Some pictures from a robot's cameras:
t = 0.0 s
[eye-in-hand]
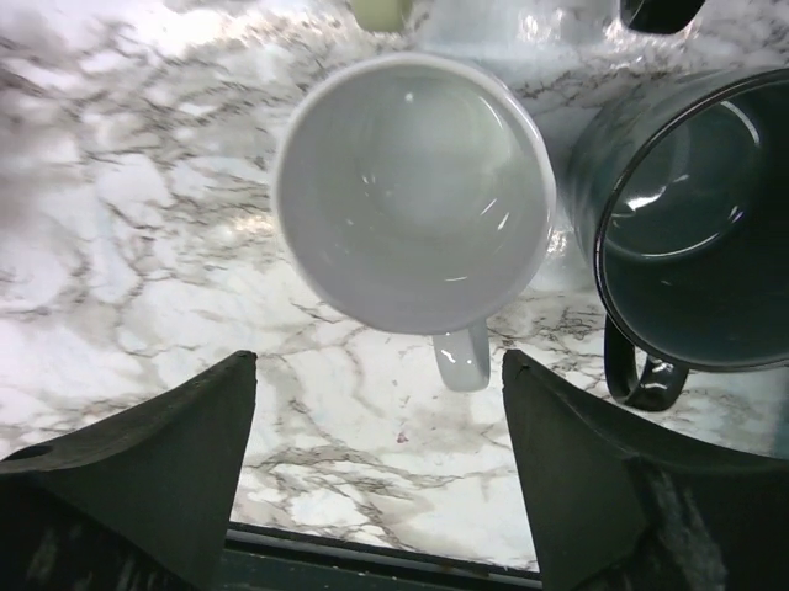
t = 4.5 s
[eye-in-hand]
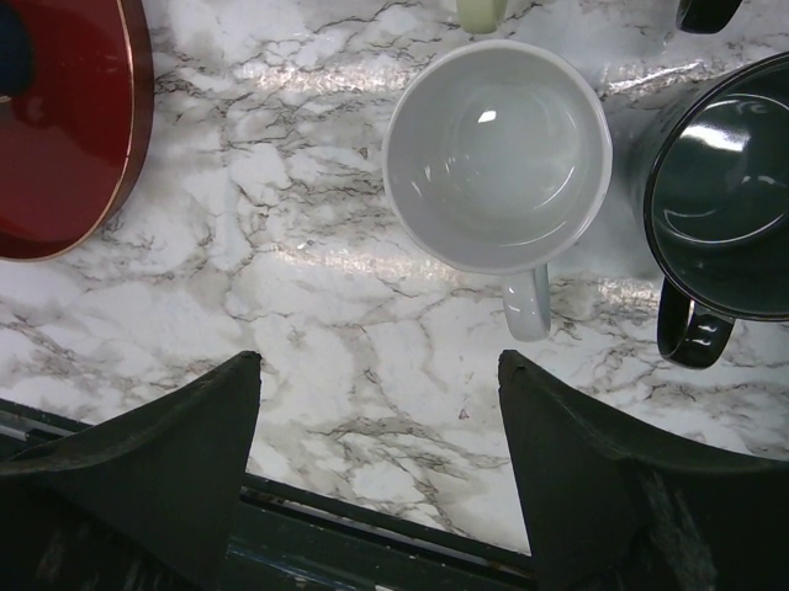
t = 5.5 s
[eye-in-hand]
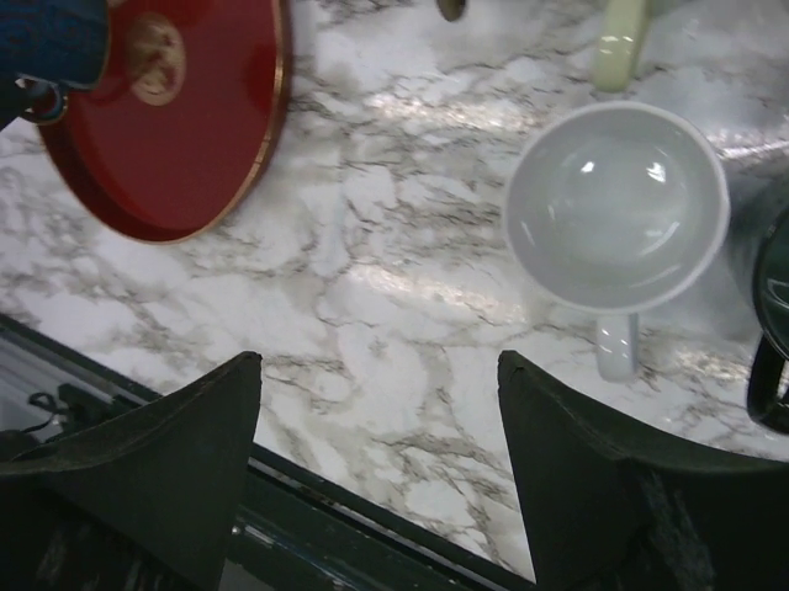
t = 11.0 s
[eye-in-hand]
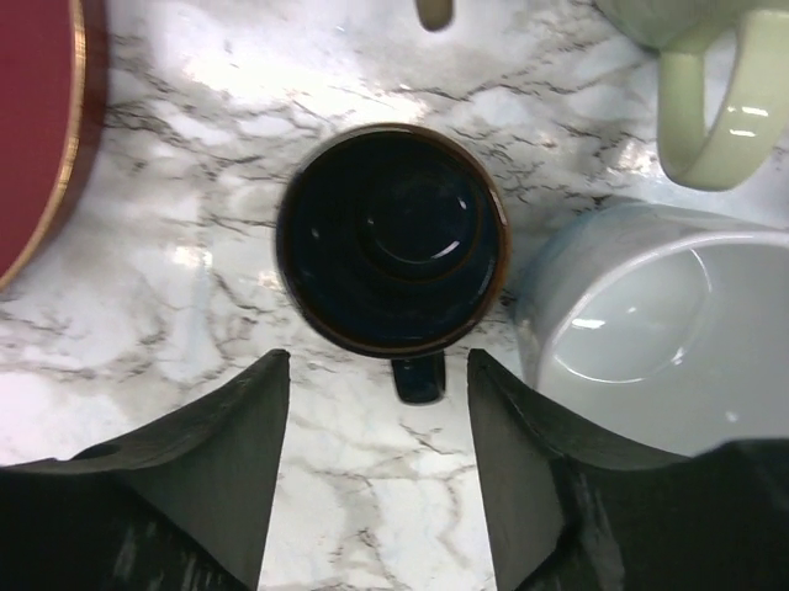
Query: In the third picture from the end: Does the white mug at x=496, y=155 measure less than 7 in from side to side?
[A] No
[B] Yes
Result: [B] Yes
